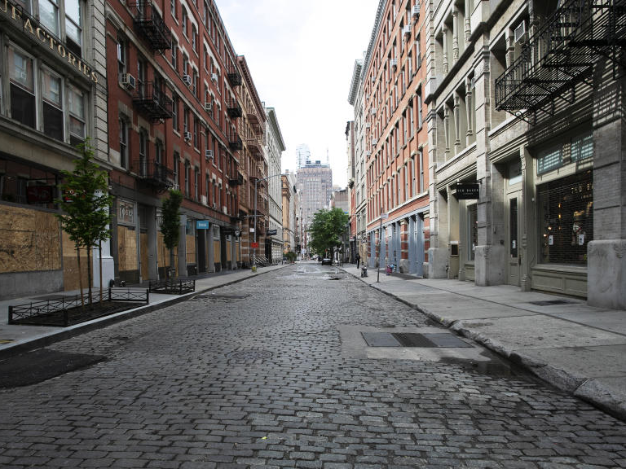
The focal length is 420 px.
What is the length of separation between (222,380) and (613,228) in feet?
28.7

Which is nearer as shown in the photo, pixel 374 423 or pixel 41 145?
pixel 374 423

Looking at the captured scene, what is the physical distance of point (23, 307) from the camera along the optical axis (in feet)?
33.2

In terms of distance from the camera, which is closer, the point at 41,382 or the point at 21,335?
the point at 41,382

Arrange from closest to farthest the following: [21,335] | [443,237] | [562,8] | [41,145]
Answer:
[21,335]
[562,8]
[41,145]
[443,237]

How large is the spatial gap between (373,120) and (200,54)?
1853cm

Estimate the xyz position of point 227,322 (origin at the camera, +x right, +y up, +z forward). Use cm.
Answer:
(-191, -195, 926)

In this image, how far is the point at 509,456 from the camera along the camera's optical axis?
314 cm

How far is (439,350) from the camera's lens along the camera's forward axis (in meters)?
6.57

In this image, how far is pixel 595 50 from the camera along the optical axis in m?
9.04

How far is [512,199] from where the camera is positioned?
15.1 meters

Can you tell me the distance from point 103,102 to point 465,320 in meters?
16.4

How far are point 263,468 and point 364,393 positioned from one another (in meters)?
1.82

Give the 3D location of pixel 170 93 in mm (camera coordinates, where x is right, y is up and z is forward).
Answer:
(-8715, 8646, 25312)

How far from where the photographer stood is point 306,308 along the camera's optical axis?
11788 millimetres

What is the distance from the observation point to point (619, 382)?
4.44 metres

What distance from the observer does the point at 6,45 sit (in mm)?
12173

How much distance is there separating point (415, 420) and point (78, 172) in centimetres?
914

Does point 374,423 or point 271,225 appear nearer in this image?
point 374,423

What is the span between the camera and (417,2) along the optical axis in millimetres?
24496

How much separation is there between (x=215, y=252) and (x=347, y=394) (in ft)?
106

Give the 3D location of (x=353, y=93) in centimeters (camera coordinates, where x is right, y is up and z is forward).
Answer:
(563, 1989, 5889)

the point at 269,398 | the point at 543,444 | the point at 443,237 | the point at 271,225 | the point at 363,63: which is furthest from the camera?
the point at 271,225
